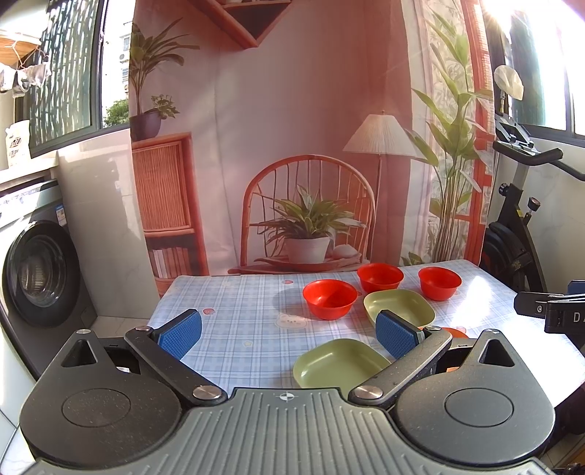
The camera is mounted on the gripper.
> Check whether the spot at 91,212 lies at a greater depth than the spot at 221,233.
A) No
B) Yes
B) Yes
> How much distance separates the camera from the spot at 158,108?
A) 68.4 centimetres
B) 42.3 centimetres
A) 68.4 centimetres
> I'd like the distance from the camera to the spot at 236,103.
A) 144.6 centimetres
B) 70.3 centimetres
B) 70.3 centimetres
> Camera-to-spot at 139,44 range?
A) 36.9 centimetres
B) 59.0 centimetres
B) 59.0 centimetres
> Guess how far the spot at 251,191 is from the lens.
A) 167.2 centimetres
B) 81.2 centimetres
B) 81.2 centimetres
> Tell me the distance between the camera and the spot at 138,130.
A) 49.0 centimetres
B) 70.5 centimetres
B) 70.5 centimetres
> Quick check: how far is the spot at 221,233 from the spot at 251,191?
A) 8.9 centimetres
B) 16.8 centimetres
B) 16.8 centimetres
